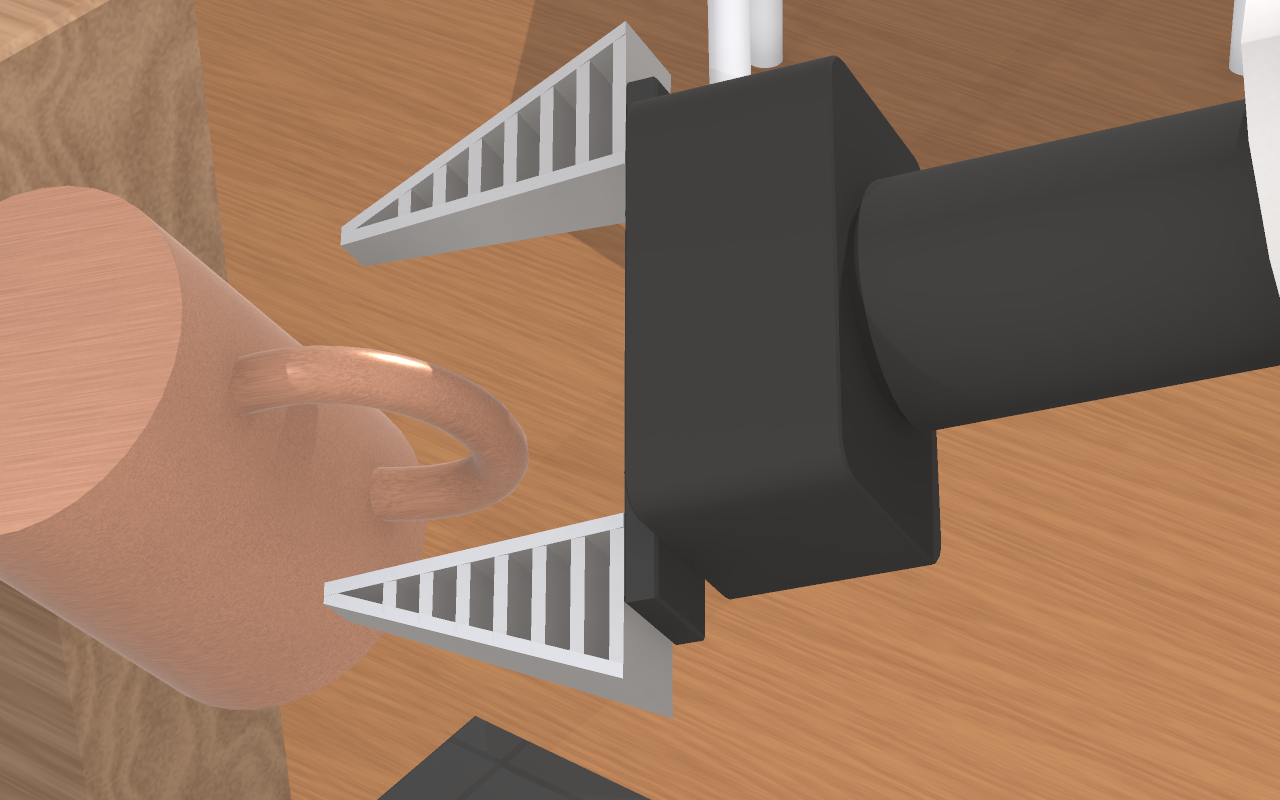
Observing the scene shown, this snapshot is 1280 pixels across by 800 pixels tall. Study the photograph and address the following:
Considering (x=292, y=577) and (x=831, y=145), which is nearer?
(x=831, y=145)

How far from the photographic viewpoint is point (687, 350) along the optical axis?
0.52 m

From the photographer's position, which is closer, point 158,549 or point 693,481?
point 693,481

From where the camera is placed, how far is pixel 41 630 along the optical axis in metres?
1.56

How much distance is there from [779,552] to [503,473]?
65mm

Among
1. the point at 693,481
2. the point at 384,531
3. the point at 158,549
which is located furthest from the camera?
the point at 384,531

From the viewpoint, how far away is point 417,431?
2212 mm

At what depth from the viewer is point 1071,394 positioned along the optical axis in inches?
20.49

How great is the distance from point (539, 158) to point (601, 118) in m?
0.01

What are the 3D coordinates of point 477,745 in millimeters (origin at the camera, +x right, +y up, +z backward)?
(-33, -71, -669)

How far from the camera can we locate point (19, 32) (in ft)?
4.60

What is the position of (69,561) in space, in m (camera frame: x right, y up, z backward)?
(-0.096, -0.027, -0.552)

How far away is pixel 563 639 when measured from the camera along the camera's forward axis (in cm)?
53.8

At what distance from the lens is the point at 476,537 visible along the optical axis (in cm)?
211.3

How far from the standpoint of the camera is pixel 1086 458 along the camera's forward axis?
2.16 meters

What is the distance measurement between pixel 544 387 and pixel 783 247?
1.73m

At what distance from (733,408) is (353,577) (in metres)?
0.08

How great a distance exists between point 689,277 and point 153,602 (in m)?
0.12

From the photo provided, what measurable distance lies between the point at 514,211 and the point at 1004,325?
10.5 cm

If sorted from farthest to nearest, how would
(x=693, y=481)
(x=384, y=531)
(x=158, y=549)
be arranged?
(x=384, y=531), (x=158, y=549), (x=693, y=481)

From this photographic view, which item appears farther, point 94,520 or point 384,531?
point 384,531

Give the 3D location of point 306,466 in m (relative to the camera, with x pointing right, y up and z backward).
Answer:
(-0.059, -0.012, -0.577)

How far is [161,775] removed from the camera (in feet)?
5.42
